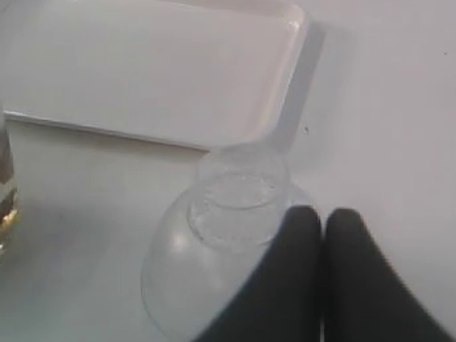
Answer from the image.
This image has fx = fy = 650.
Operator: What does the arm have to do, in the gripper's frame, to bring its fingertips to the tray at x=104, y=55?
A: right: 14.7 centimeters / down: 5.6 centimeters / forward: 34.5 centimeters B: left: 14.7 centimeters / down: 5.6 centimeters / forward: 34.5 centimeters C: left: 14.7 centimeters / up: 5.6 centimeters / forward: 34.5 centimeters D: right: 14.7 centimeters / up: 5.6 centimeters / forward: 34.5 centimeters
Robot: B: left: 14.7 centimeters / down: 5.6 centimeters / forward: 34.5 centimeters
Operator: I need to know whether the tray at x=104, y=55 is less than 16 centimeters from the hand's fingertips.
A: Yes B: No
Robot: B: No
